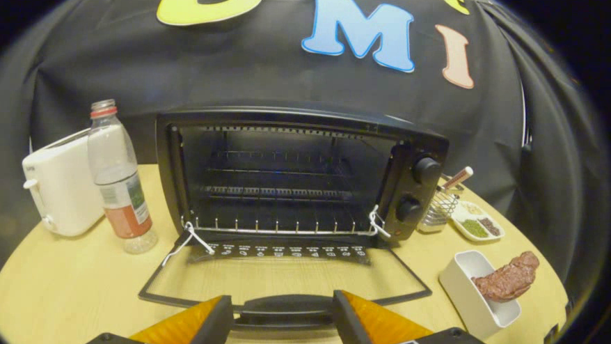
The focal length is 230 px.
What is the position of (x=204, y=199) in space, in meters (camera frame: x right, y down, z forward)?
(-0.154, 0.045, 0.312)

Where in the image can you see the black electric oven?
(415, 154)

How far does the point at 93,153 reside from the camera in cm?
16.1

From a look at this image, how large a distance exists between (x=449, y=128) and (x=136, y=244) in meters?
0.908

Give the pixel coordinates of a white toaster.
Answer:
(57,182)

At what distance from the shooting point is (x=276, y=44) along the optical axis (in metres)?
0.480

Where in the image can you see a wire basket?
(440, 205)

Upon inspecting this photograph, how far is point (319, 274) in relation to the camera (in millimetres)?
248

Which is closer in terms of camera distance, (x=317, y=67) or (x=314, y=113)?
(x=314, y=113)

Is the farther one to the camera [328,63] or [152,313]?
[328,63]

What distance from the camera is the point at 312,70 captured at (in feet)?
1.729

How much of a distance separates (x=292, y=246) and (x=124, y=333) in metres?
0.253

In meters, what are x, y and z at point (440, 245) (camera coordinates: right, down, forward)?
(0.247, 0.136, 0.327)

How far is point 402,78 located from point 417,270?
57.8cm

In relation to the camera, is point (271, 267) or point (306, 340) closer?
point (306, 340)

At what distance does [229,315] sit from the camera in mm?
111

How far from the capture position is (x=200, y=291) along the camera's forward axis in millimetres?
194

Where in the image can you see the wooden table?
(61, 286)

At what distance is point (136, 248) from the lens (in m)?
0.220

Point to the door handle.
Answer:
[284,313]

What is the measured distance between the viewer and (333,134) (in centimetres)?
22.5

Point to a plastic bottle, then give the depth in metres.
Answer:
(118, 178), 0.184 metres

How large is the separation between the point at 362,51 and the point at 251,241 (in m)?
0.602
